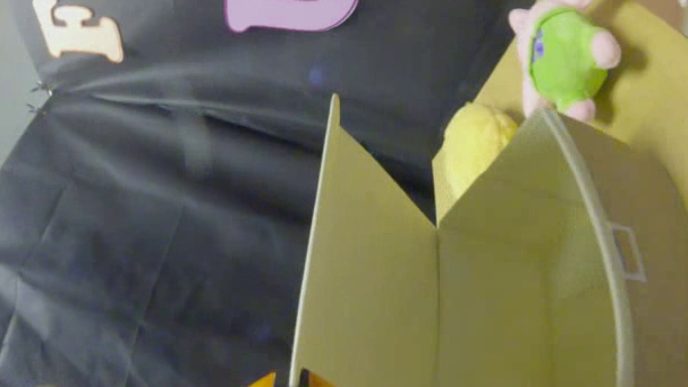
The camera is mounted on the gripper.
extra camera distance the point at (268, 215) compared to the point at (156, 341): 22.9 cm
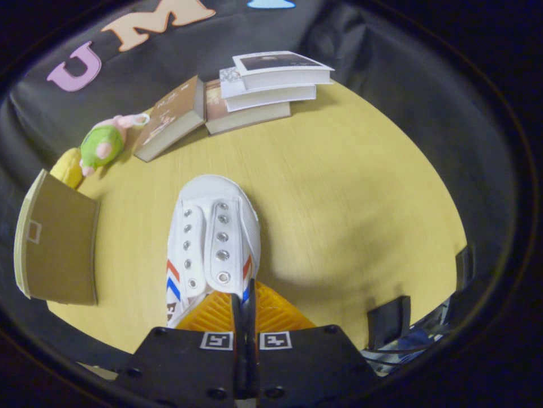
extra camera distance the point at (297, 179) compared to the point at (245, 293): 13.8 cm
